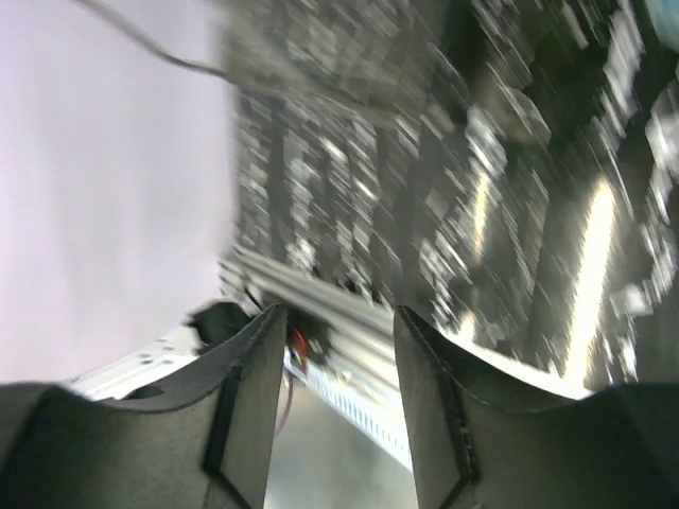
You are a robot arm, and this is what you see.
I need to know which is nearer the camera, pixel (357, 71) or pixel (149, 396).
pixel (149, 396)

I need the actual distance from pixel (274, 281) to pixel (149, 396), not the on-screen one.
63 cm

depth from camera for pixel (173, 224)
80 cm

Give me the range from the camera to pixel (320, 349).
60 cm

Say whether pixel (347, 109) sits closer to the lens than pixel (274, 281) does. Yes or no?
yes

i need the depth for pixel (433, 107)
39 cm

